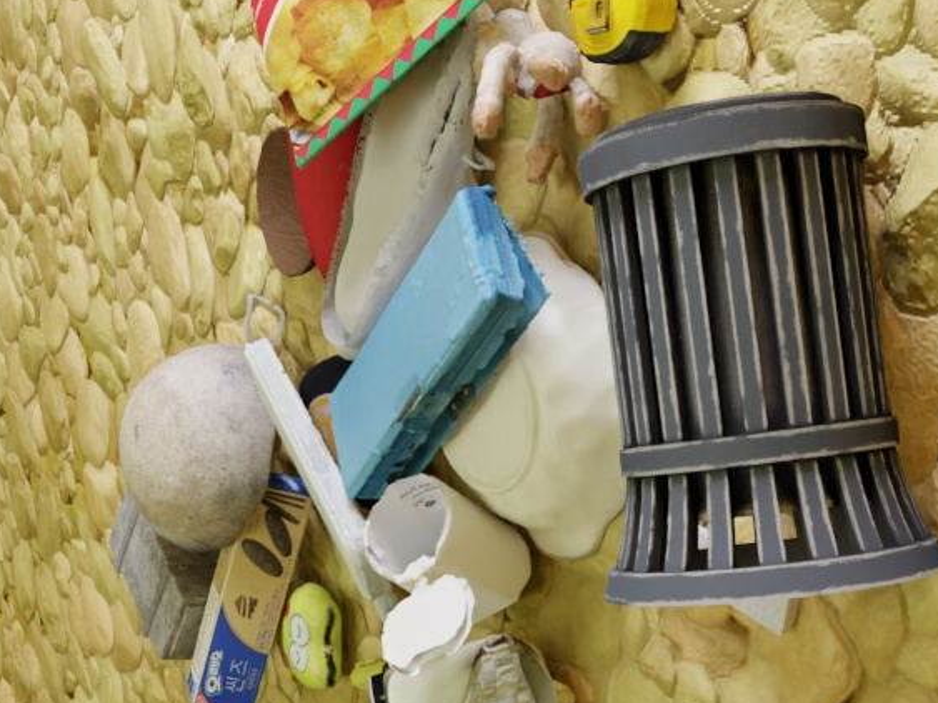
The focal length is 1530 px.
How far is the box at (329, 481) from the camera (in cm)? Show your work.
Edges: (252, 341), (388, 611)
Physical size across the view ≈ 22.9 cm
Size in pixels = √((388 - 252)² + (611 - 341)²) = 302 px
Depth = focal length × physical size / size in pixels = 1530 × 22.9 / 302 = 116.0 cm
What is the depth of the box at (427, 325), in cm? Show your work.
Edges: (512, 226), (346, 489)
Physical size across the view ≈ 20.1 cm
Size in pixels = √((512 - 346)² + (489 - 226)²) = 311 px
Depth = focal length × physical size / size in pixels = 1530 × 20.1 / 311 = 98.9 cm
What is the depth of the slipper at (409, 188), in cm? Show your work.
Edges: (472, 19), (340, 355)
Physical size across the view ≈ 24.2 cm
Size in pixels = √((472 - 340)² + (355 - 19)²) = 361 px
Depth = focal length × physical size / size in pixels = 1530 × 24.2 / 361 = 102.6 cm
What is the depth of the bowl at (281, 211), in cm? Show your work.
Edges: (269, 132), (298, 276)
Physical size across the view ≈ 11.5 cm
Size in pixels = √((298 - 269)² + (276 - 132)²) = 147 px
Depth = focal length × physical size / size in pixels = 1530 × 11.5 / 147 = 119.7 cm
